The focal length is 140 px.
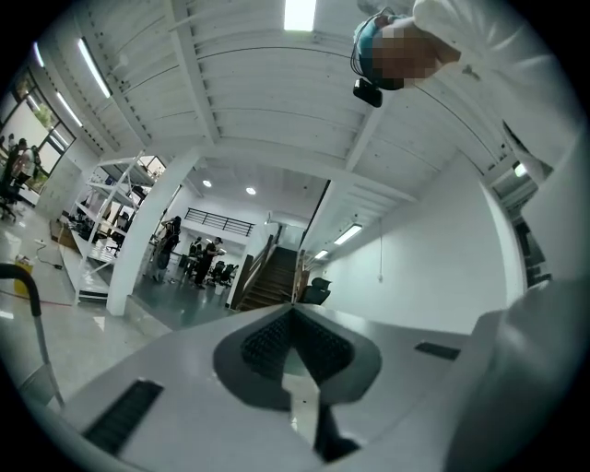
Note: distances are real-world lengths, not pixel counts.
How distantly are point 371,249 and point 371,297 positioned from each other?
102.7 centimetres

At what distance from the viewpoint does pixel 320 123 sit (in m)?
1.364

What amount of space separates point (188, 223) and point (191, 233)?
687mm

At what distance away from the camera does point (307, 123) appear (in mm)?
1386

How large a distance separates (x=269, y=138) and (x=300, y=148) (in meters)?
0.449

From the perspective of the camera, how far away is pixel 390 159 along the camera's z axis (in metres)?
1.505

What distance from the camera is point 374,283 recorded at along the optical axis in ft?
7.936

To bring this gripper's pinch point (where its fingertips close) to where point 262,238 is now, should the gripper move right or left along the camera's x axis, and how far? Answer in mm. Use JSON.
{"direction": "left", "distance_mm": 1019}

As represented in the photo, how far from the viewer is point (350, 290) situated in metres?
3.207

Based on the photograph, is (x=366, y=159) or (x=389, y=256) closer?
(x=366, y=159)

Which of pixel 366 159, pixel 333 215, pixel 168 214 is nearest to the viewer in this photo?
pixel 366 159

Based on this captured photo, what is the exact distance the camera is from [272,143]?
5.642 feet

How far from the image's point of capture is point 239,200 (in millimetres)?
6422

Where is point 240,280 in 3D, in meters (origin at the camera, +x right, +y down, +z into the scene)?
(-1.224, 0.981, 2.906)

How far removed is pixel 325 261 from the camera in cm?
545.3

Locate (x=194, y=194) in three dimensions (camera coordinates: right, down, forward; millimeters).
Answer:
(-5198, -2202, 6086)

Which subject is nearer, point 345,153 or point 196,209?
point 345,153

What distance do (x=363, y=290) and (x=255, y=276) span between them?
303.4 centimetres

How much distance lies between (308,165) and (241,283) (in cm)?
272.8

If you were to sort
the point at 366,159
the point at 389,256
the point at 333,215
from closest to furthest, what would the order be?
the point at 366,159
the point at 389,256
the point at 333,215

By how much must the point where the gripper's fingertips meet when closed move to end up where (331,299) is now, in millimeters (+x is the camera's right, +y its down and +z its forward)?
(1157, 1960, 4079)

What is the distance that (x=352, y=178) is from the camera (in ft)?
5.715

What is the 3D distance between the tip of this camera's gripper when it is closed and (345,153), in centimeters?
204.9

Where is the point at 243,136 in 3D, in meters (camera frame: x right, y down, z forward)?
(-0.744, -1.451, 1.700)

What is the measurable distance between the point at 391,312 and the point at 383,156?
228.5cm

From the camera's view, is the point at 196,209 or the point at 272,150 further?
the point at 196,209

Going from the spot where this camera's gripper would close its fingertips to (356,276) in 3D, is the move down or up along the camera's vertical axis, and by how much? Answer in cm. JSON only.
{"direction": "down", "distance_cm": 90.7}
